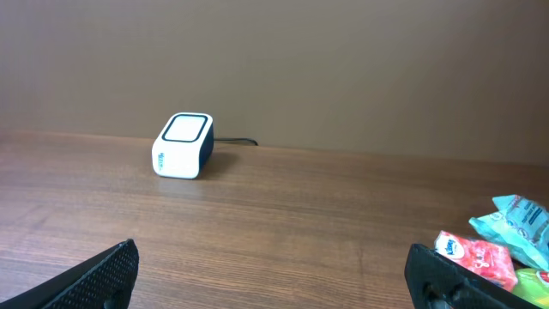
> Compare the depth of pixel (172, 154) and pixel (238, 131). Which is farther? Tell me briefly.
pixel (238, 131)
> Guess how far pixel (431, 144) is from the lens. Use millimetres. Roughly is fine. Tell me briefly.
Looks like 590 millimetres.
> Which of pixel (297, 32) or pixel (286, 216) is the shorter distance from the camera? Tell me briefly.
Pixel (286, 216), it seems.
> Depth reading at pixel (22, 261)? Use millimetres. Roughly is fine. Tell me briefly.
328 millimetres.
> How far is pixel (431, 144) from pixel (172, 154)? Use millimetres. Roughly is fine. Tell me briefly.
About 525 millimetres.
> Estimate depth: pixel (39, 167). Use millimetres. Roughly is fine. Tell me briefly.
Roughly 535 millimetres.
